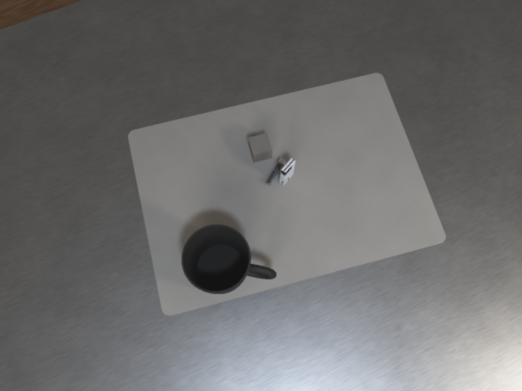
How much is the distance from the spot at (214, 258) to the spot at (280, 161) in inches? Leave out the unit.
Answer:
6.8
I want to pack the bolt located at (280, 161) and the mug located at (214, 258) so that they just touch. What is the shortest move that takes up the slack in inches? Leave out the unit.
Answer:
4.0
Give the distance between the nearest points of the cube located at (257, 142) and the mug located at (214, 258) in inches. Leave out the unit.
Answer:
5.0
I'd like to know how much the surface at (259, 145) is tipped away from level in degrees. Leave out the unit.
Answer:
0
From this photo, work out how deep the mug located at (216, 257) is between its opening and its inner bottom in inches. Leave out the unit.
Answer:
3.0
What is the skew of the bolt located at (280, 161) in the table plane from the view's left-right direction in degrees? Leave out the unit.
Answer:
60
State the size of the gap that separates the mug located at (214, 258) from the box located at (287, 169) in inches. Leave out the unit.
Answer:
4.3
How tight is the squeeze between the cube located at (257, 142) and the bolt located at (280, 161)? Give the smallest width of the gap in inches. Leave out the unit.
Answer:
0.4
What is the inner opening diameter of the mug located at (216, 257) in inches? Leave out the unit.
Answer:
3.3
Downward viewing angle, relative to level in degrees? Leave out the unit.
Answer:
72
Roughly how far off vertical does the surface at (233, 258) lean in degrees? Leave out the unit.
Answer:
90
